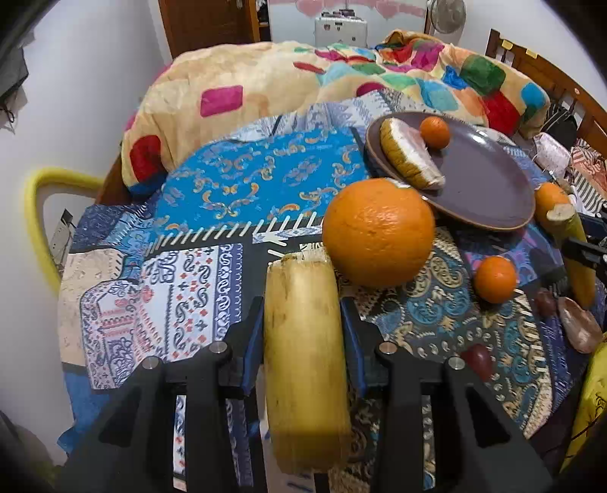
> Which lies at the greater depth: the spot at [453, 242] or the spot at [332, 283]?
the spot at [453, 242]
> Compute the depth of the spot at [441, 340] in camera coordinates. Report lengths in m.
0.117 m
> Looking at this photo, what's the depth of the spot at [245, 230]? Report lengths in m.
0.173 m
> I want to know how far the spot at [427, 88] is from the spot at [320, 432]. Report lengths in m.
0.670 m
